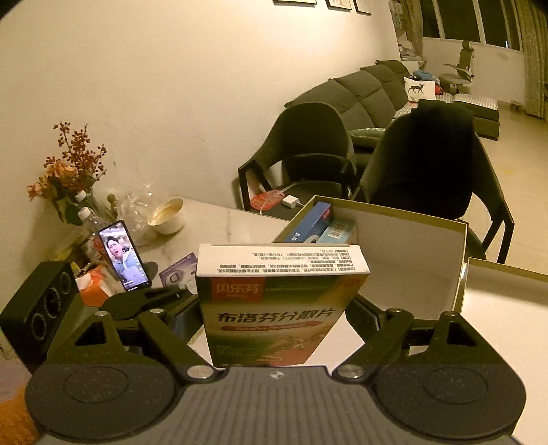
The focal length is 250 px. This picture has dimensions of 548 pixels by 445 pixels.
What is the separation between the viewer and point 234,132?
1075mm

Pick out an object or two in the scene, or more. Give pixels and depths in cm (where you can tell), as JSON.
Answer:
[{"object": "white bowl", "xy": [168, 217]}, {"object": "pale marbled bench", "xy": [219, 222], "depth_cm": 62.2}]

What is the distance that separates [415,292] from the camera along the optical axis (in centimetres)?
35.4

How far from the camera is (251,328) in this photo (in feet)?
0.347

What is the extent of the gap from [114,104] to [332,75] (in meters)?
1.514

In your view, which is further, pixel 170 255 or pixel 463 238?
pixel 170 255

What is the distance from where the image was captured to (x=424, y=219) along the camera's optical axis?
12.77 inches

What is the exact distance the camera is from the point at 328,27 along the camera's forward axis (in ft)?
4.695

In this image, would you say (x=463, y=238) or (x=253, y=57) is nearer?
(x=463, y=238)

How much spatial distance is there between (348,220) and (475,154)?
1.799 ft

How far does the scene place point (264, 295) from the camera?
0.090 metres

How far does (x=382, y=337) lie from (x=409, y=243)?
34.0 cm

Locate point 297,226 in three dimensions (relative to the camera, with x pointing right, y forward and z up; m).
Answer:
(0.031, 0.381, 0.016)

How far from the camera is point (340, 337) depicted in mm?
342

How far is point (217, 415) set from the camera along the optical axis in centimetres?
4.2

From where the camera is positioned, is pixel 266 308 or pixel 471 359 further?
pixel 266 308

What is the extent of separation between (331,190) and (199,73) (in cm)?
76.5

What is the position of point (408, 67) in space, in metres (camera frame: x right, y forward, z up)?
(1.708, 2.463, 2.197)
